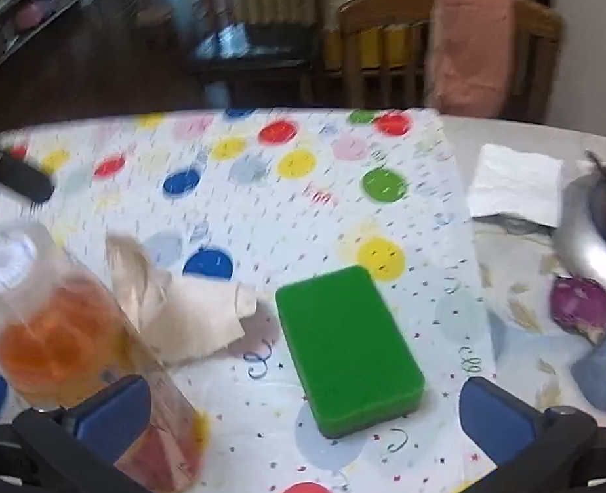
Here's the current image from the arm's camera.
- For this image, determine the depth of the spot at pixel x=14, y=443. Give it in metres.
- The depth is 0.075 metres.
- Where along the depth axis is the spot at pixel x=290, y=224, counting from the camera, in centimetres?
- Roughly 42.7 centimetres from the viewpoint.
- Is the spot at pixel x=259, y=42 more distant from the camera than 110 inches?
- nope
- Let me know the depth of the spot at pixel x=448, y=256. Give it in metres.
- I'd estimate 0.382 metres.
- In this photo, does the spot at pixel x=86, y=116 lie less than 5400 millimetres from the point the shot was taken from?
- yep
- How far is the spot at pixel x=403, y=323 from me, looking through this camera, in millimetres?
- 343 millimetres from the camera.
